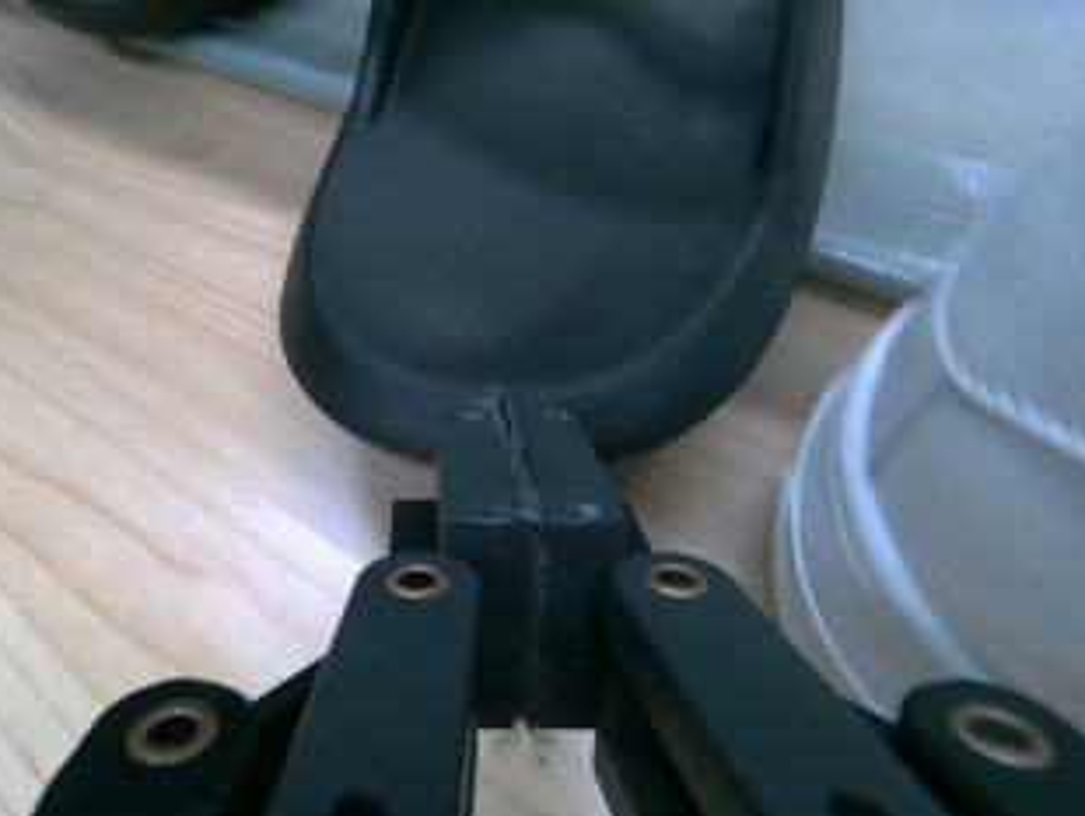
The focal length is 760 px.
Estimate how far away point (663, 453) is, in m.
0.151
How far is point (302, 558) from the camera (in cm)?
14.9
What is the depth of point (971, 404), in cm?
7.8
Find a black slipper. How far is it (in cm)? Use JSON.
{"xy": [561, 215], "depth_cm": 11.8}
